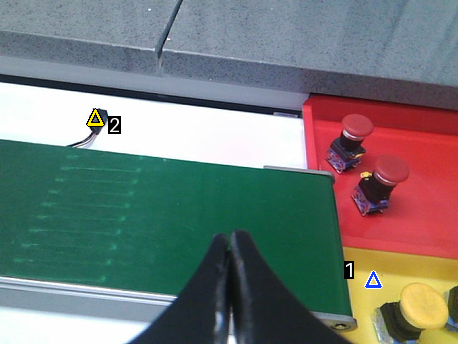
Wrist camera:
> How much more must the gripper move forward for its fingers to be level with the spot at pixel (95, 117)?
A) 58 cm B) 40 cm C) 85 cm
B
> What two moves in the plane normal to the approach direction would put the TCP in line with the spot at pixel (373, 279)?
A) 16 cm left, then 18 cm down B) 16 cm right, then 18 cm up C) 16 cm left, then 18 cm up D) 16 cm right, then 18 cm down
D
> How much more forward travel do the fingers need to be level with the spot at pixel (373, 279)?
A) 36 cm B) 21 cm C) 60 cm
B
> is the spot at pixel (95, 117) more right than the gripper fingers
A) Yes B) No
B
